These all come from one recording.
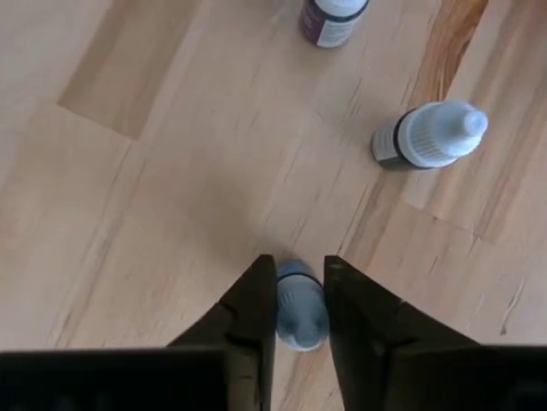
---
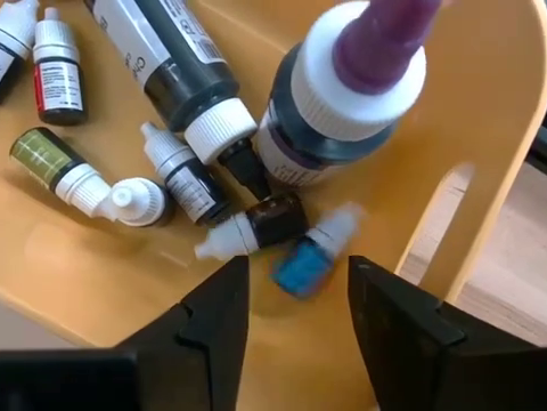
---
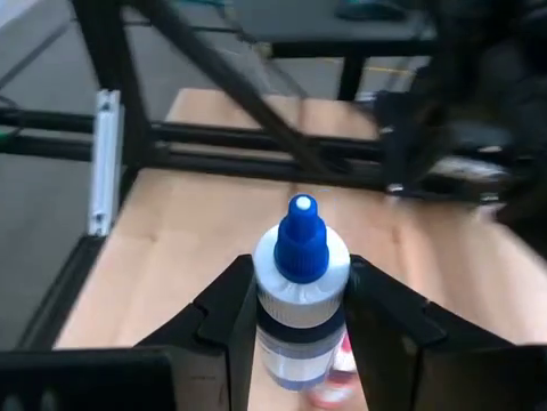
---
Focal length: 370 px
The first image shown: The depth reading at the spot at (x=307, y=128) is 13.1 centimeters.
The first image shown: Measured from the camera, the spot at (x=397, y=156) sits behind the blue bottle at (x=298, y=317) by 2.4 centimeters.
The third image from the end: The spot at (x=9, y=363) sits 3.4 centimeters from the camera.
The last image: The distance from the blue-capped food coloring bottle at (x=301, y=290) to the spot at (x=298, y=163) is 36.0 centimeters.
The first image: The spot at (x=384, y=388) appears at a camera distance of 6.1 centimeters.
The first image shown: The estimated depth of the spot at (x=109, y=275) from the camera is 13.1 centimeters.
